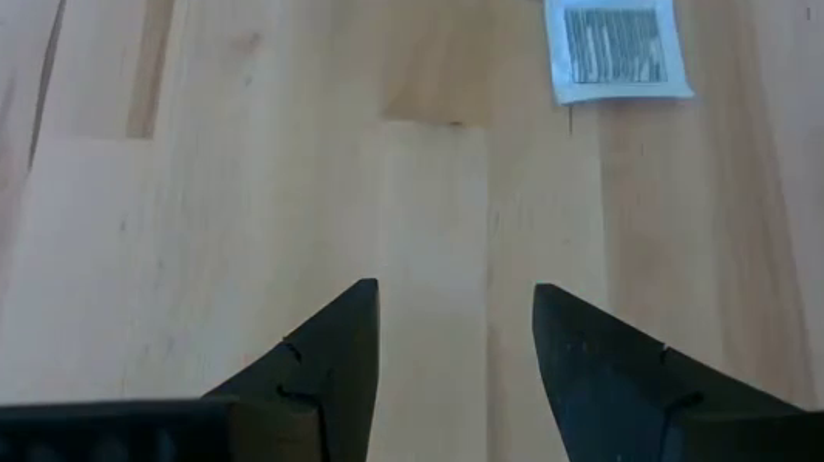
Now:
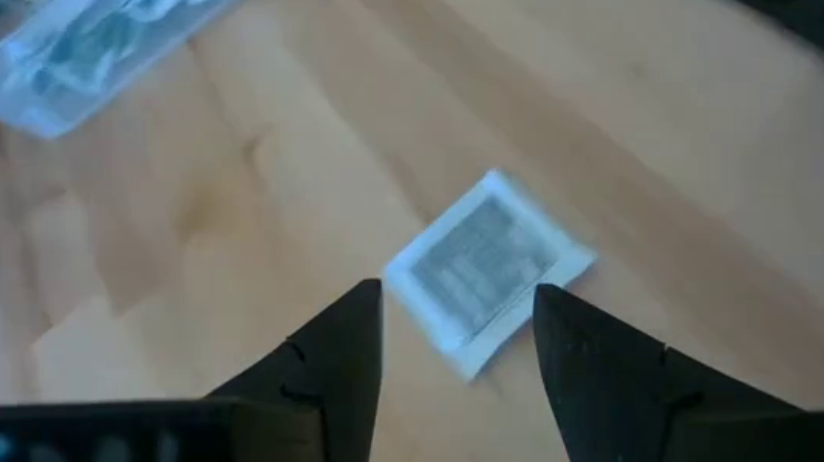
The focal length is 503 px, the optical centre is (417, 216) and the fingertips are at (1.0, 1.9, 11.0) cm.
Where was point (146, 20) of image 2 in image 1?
out of view
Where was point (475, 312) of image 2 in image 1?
[593, 70]
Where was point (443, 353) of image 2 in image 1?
[553, 77]
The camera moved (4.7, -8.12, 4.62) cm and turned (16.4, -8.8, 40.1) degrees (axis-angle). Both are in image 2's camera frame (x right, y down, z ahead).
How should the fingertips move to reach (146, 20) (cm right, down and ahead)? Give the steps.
Match in image 1: out of view, so can't triangulate
Depth by eye ≈ 27.7 cm
Right of the camera ≈ -15.1 cm
Down from the camera ≈ -10.9 cm
From the fingertips = (right, down, depth) − fingertips = (-15.1, -10.9, 27.7) − (1.0, 1.9, 11.0) = (-16.1, -12.8, 16.7) cm
Would the fingertips close on that exact spot? no
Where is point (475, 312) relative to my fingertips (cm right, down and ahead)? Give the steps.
Match in image 1: (593, 70)
Lens distortion: small
Corrected for the turn = (593, 70) rotated by (-16.4, 8.8, -40.1) degrees = (575, 102)
Shift in y = 102 − 312 = -210 px
Pixels from centre = 102 − 216 = -114 px
Depth = (focal length × move down − pixels from centre × move ahead) / shift = (503 × (-8.12) − (-114) × 4.62) / (-210) = (-4084.36 − (-526.68)) / (-210) = -3557.68 / (-210) = 16.9 cm
Right of the camera = (x − centre x) × depth / focal length = (475 − 417) × 16.9 / 503 = 1.9 cm
Down from the camera = (y − centre y) × depth / focal length = (312 − 216) × 16.9 / 503 = 3.2 cm
From the fingertips = (right, down, depth) − fingertips = (1.9, 3.2, 16.9) − (1.0, 1.9, 11.0) = (0.9, 1.3, 5.9) cm
Would the fingertips close on that exact spot? no
